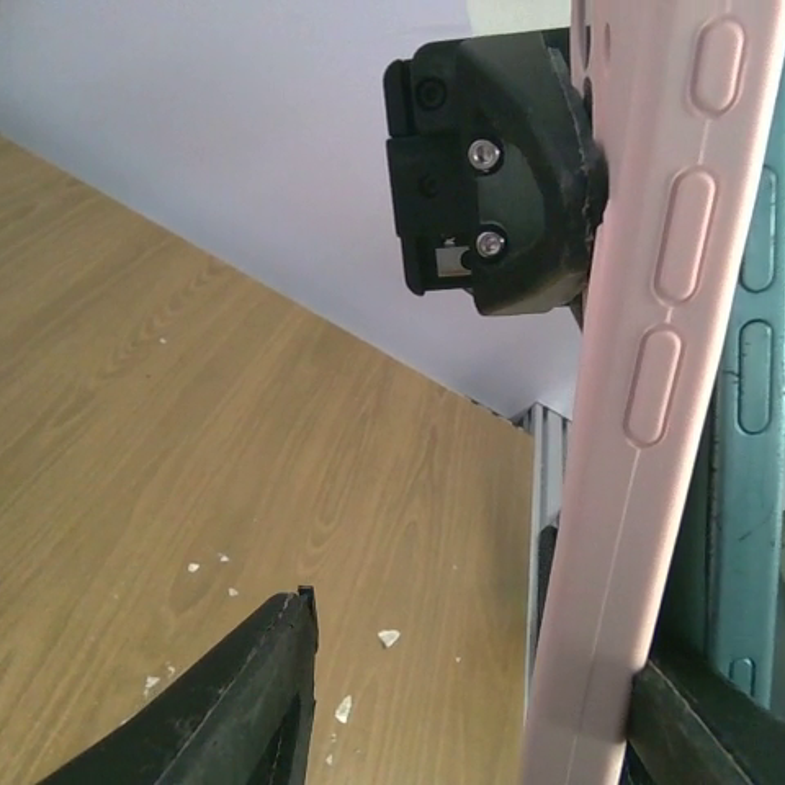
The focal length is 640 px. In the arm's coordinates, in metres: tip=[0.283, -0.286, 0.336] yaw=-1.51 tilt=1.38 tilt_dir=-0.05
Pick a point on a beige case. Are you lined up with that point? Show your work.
Beige case: at (682, 72)
Spot straight below the gripper: (447, 629)
Offset right in the picture: about -0.017 m, after correcting for the viewing angle (in raw pixels, the point is right of the landing spot)
Offset up in the picture: about 0.009 m
Picture right, in the arm's axes = (cos(yaw), sin(yaw)) = (cos(-1.51), sin(-1.51)) = (0.061, -0.998)
Picture up, in the arm's axes = (-sin(yaw), cos(yaw)) = (0.998, 0.061)
Move = offset right * picture right + offset up * picture up = -0.017 * (0.061, -0.998) + 0.009 * (0.998, 0.061) = (0.008, 0.018) m
Target = tip + move = (0.283, -0.286) + (0.008, 0.018) = (0.291, -0.268) m
Length of the move = sqrt(0.008^2 + 0.018^2) = 0.01970 m
Lined up (within 0.02 m)? 0.01970 < 0.02, so yes
